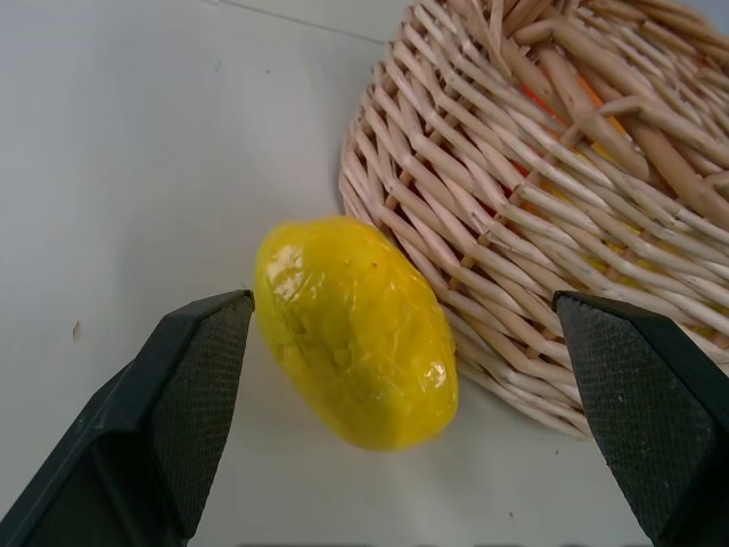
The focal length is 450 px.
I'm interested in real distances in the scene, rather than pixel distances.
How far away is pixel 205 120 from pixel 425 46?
0.098 metres

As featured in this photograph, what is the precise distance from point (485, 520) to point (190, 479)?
0.107 meters

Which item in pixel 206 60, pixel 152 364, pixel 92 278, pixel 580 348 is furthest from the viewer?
pixel 206 60

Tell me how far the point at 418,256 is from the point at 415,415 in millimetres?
56

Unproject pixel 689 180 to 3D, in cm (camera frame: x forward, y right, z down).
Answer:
(10.1, 7.4, -2.1)

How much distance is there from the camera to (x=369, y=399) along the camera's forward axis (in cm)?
11.5

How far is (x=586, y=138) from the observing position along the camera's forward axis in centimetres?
10.8

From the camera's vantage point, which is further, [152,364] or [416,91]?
[416,91]

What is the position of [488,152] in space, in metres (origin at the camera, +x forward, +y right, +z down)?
(0.127, 0.035, -0.035)

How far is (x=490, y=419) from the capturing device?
16.2 centimetres

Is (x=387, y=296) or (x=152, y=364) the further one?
(x=387, y=296)

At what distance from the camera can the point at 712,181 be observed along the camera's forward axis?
0.327ft

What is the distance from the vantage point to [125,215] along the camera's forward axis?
150 mm

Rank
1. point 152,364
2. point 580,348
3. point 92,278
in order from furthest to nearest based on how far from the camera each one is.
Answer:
point 92,278 → point 580,348 → point 152,364

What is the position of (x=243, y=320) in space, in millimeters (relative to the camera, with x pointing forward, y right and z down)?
(98, -26, 10)

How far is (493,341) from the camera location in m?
0.143

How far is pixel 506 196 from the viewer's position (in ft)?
0.414

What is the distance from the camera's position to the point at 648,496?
6.9cm

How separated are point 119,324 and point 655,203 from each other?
0.475 ft

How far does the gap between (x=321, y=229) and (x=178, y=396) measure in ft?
0.229

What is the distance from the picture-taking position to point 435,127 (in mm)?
138

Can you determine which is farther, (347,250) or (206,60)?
(206,60)

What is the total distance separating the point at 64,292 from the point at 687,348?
149 mm
